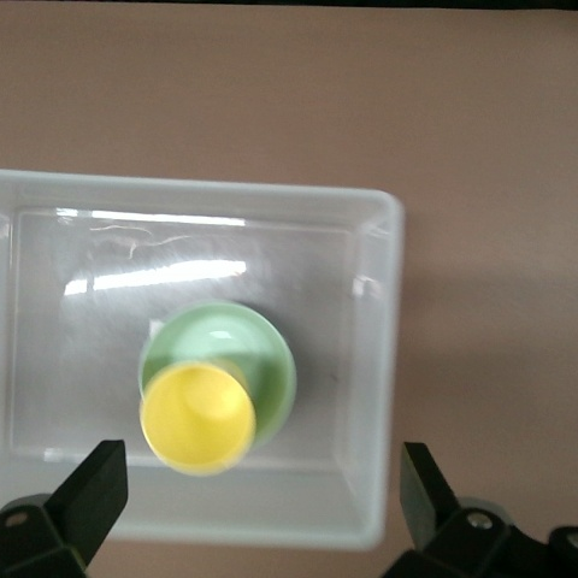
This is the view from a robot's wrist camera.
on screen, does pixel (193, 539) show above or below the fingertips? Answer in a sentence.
Pixel (193, 539) appears below the fingertips in the image.

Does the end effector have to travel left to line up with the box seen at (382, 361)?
no

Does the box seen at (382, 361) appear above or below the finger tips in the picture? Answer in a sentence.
In the picture, the box seen at (382, 361) is above the finger tips.

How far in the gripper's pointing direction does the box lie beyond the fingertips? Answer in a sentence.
The box lies ahead of the gripper tips, along the gripper axis, by 15.7 centimetres.

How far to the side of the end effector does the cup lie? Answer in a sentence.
The left/right gap between the gripper fingers and the cup measures 5.5 centimetres left.

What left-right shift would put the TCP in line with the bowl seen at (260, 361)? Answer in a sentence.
Measured sideways from the fingers, the position of the bowl is 1.8 centimetres left.

